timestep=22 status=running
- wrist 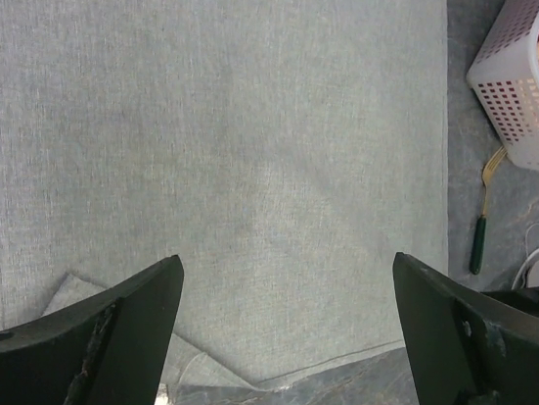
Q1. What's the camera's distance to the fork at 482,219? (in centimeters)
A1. 54.1

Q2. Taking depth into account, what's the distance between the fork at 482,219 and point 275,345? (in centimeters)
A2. 37.4

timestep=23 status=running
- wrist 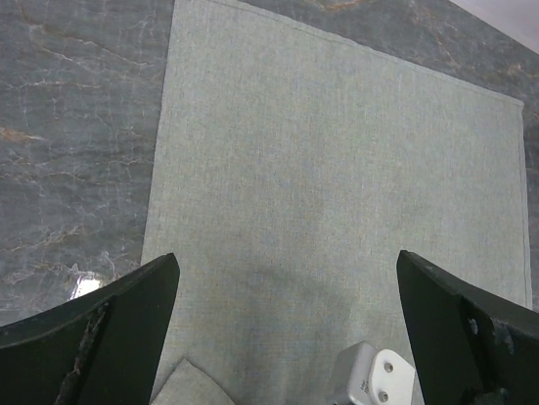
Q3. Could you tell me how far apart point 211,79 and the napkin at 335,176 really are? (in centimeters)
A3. 16.7

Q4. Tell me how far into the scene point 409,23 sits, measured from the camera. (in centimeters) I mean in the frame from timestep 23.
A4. 50.7

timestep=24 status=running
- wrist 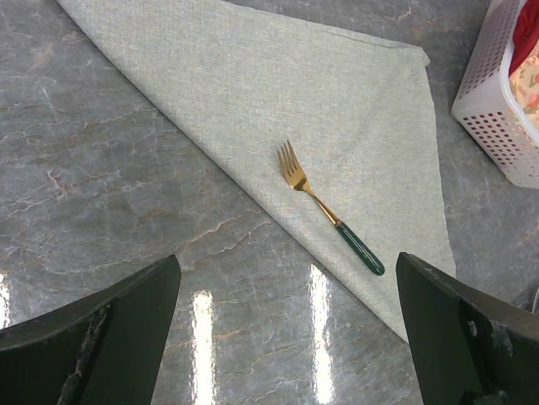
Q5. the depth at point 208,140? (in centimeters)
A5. 35.5

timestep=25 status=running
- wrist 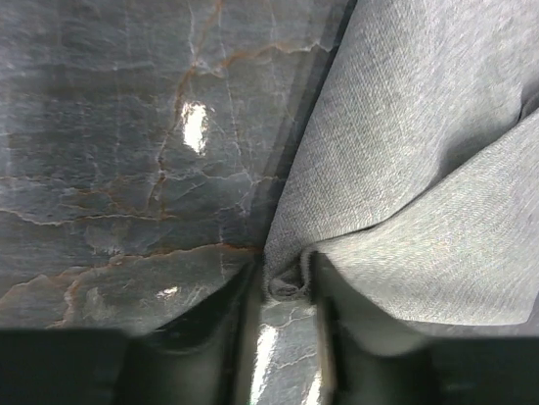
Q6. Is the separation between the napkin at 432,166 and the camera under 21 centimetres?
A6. yes

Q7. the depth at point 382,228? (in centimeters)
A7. 14.7

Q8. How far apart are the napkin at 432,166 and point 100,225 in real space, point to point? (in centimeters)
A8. 12.4

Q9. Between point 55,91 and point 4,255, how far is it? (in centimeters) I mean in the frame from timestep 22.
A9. 11.0

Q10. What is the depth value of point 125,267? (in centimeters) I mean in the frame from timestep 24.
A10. 31.4

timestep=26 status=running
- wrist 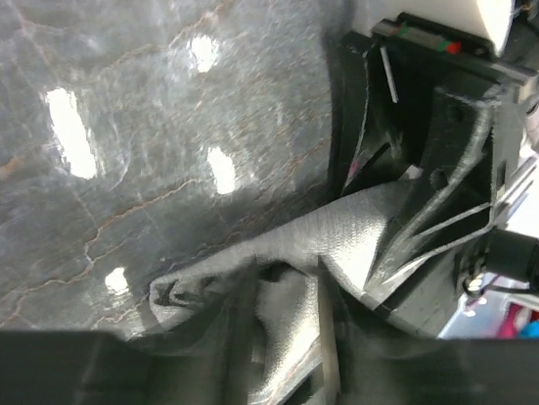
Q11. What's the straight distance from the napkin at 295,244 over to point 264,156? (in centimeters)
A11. 4.4

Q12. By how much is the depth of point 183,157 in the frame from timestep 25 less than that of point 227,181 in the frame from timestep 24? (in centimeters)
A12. 24.3

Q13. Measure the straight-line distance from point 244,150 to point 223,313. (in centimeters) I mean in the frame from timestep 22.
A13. 14.0

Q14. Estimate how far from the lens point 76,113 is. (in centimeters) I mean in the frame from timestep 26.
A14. 12.3

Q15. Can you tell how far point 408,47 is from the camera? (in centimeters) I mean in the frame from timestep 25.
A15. 12.4

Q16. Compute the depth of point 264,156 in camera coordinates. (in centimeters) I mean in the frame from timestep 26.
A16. 18.4

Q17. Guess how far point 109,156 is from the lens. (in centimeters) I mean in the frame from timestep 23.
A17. 35.2

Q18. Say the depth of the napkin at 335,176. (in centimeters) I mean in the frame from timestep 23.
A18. 42.4

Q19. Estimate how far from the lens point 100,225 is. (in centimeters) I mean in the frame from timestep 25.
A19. 12.0

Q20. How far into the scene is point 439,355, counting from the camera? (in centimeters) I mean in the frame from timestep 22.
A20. 9.9

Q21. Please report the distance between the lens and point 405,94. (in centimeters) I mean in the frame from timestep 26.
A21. 18.9

